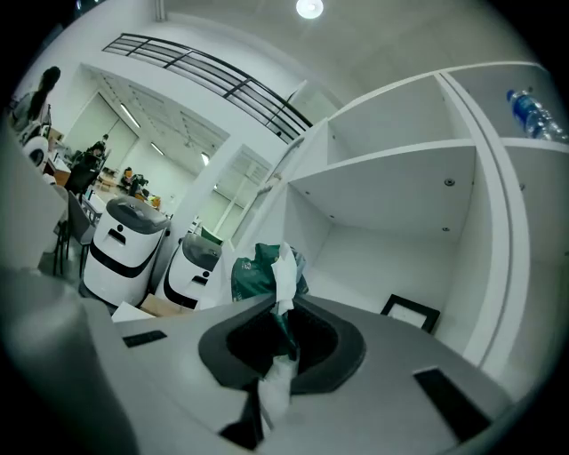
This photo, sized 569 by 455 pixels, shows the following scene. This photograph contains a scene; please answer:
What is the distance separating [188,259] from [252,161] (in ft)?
6.189

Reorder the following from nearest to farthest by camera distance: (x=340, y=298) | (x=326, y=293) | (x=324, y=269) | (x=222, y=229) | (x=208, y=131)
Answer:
(x=340, y=298), (x=326, y=293), (x=324, y=269), (x=208, y=131), (x=222, y=229)

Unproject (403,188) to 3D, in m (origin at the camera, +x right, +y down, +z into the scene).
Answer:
(0.189, -0.062, 0.171)

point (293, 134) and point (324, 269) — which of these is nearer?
point (324, 269)

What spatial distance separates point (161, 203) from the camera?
4.321 meters

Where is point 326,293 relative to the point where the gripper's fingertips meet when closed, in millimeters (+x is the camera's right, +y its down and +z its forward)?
(129, 143, 259)

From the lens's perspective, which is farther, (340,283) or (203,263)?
(203,263)

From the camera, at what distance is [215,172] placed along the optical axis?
1.522m

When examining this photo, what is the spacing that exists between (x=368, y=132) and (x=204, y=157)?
3232 mm

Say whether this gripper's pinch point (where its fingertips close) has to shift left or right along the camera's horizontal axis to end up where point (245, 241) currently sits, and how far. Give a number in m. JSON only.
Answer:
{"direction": "left", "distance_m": 0.100}

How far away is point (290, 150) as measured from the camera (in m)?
0.578

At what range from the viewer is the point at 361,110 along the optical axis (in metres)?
0.313

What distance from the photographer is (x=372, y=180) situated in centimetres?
20.2

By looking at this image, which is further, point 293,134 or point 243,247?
point 293,134

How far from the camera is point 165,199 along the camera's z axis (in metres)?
4.358

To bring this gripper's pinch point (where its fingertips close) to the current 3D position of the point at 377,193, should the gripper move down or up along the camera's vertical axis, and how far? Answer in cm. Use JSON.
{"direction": "up", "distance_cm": 11.7}

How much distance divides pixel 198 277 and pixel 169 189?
566.4 centimetres

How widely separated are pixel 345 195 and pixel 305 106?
350.5cm

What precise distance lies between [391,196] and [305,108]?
11.582ft

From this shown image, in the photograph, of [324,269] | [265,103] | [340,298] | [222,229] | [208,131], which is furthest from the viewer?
[222,229]

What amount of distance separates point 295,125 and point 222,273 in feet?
8.558

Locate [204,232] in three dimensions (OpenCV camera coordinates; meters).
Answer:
(-3.426, 0.212, 5.235)

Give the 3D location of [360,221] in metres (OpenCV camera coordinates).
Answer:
(0.215, -0.016, 0.356)

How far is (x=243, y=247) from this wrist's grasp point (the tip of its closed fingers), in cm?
26.2

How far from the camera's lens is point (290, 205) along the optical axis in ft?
1.279

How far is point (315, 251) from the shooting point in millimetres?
460

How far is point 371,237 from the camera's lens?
347mm
